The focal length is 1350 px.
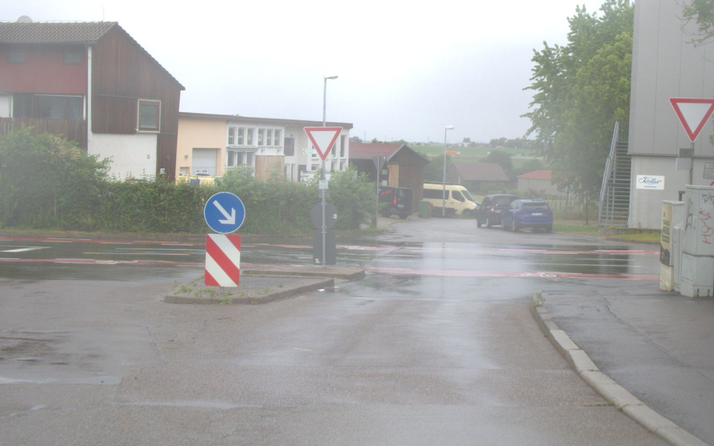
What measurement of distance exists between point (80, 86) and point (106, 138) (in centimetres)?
294

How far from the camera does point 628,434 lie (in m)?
8.91

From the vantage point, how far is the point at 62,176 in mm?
47933

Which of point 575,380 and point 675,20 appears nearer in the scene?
point 575,380

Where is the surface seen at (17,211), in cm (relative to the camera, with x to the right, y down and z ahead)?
(-1216, -41, 4818)

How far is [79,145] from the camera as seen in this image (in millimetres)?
48342

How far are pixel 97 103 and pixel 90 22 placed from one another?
351 centimetres

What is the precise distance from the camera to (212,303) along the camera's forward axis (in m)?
19.1

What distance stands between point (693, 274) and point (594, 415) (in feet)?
35.8

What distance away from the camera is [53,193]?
157 ft

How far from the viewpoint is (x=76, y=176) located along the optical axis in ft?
157

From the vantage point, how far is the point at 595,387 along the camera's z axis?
36.6ft

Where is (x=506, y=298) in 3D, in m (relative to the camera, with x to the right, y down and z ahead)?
(2.37, 1.18, 21.32)

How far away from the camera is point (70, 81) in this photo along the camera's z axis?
2274 inches

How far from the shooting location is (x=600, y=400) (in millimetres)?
10468

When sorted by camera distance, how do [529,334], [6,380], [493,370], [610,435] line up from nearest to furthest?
1. [610,435]
2. [6,380]
3. [493,370]
4. [529,334]

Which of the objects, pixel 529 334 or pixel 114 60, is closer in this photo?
pixel 529 334

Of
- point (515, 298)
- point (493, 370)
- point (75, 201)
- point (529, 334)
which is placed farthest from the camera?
point (75, 201)

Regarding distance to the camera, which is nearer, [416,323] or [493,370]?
[493,370]

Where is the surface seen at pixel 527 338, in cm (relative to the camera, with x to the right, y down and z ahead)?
(186, 125, 1471)

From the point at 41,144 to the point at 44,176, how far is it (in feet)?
3.96

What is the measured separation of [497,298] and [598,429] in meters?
12.3

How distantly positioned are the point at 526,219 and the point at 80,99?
20633mm
